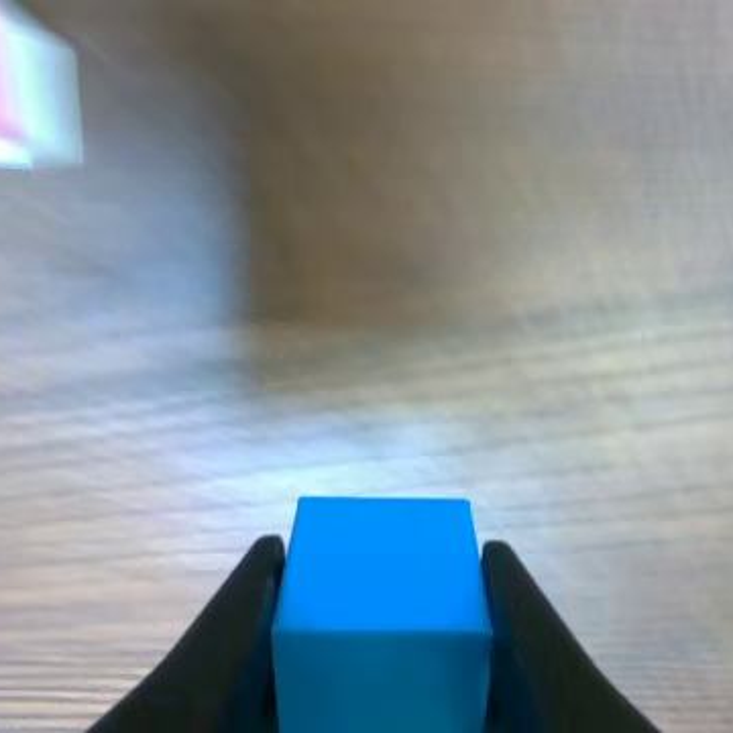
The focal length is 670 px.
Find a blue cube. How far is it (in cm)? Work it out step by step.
Pixel: (383, 634)
Edges: (277, 614), (487, 614)
Size in pixels = 487 - 277 = 210 px
True size: about 2.5 cm
Depth = focal length * true size / size in pixels = 670 * 2.5 / 210 = 8.0 cm
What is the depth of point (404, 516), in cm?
9.9
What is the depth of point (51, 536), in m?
0.192
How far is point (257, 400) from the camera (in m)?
0.178
